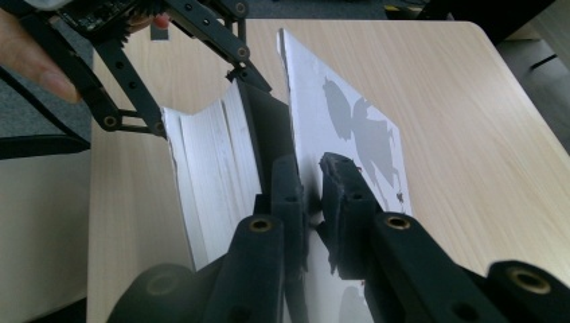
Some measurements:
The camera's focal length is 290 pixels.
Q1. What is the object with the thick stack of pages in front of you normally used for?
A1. Reading

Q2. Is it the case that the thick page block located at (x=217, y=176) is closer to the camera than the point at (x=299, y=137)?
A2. no

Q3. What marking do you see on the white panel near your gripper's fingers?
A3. Grey irregular shapes

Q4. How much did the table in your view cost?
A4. Can't tell from the photo

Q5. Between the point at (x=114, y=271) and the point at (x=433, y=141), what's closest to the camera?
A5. the point at (x=114, y=271)

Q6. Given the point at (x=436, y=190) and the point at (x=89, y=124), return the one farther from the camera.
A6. the point at (x=89, y=124)

